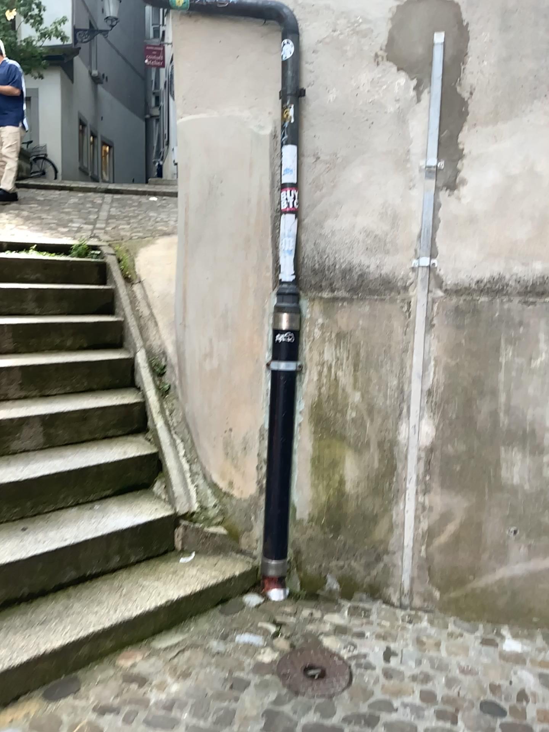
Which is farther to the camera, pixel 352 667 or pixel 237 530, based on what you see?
pixel 237 530

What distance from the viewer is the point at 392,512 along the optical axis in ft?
8.36

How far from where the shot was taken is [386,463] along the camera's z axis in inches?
101

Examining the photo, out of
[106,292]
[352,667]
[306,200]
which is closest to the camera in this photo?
[352,667]

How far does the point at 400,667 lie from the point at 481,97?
2177 millimetres

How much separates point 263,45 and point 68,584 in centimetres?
237

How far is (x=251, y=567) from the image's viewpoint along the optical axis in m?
2.64

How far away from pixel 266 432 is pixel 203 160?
1260 mm

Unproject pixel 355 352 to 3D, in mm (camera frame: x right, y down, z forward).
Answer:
(340, -58, 2578)

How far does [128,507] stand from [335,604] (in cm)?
98

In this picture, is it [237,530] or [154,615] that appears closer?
[154,615]

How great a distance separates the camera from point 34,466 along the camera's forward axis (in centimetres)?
267

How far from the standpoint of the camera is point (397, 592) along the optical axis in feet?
8.29

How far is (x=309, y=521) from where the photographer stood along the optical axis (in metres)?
2.63

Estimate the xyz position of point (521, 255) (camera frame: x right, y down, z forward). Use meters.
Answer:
(0.97, -0.44, 2.41)

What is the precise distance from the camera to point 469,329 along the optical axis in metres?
2.45

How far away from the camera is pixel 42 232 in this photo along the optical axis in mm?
4719

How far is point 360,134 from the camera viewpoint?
2.57m

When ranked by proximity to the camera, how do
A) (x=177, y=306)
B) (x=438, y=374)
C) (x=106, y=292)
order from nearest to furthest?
(x=438, y=374) → (x=177, y=306) → (x=106, y=292)

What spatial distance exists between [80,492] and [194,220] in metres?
1.33

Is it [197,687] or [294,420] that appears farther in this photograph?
[294,420]

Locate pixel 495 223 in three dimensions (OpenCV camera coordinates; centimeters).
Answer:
(88, -57, 244)

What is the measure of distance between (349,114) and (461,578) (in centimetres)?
198
